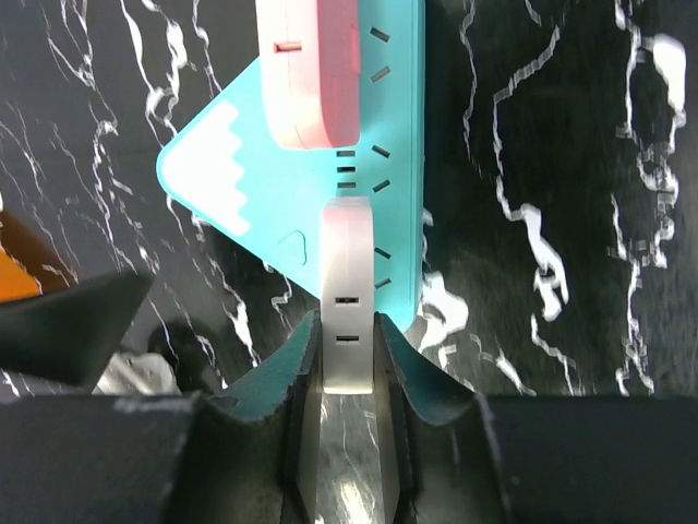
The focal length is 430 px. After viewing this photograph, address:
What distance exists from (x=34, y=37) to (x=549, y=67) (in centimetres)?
29.7

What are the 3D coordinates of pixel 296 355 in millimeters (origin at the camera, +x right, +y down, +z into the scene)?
(-14, 21, 103)

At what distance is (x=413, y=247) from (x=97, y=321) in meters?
0.153

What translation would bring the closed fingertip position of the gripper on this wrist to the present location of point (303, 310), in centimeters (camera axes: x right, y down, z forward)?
(-2.7, 0.6, 9.7)

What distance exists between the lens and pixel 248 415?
6.4 centimetres

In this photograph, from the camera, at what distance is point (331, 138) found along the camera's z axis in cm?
13.2

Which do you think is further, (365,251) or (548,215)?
(548,215)

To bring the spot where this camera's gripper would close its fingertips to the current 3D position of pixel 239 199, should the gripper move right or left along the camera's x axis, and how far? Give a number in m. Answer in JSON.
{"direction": "left", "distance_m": 0.047}

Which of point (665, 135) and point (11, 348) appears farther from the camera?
point (11, 348)

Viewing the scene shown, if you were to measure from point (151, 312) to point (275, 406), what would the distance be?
0.260 meters

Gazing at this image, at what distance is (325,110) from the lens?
4.92 inches

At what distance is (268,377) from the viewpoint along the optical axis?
0.293 feet

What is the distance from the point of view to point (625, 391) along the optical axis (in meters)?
0.192

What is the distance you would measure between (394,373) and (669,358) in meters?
0.153

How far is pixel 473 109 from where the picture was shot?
0.181 m

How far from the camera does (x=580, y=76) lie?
0.163 m

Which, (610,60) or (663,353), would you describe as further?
(663,353)

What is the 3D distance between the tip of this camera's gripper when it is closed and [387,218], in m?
0.050

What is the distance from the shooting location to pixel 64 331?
20.0 centimetres

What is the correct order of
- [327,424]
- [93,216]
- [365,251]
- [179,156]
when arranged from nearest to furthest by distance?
1. [365,251]
2. [179,156]
3. [327,424]
4. [93,216]

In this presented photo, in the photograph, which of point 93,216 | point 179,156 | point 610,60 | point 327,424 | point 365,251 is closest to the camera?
point 365,251

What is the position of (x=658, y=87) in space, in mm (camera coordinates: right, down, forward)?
(112, -66, 155)

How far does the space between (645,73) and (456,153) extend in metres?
0.073

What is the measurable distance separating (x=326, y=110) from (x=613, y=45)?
0.115 m

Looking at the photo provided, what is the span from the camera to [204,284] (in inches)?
10.62

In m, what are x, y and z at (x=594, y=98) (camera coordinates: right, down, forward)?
(0.093, -0.065, 0.164)

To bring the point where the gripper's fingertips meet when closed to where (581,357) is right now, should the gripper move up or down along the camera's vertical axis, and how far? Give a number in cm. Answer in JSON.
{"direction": "down", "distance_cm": 2.2}
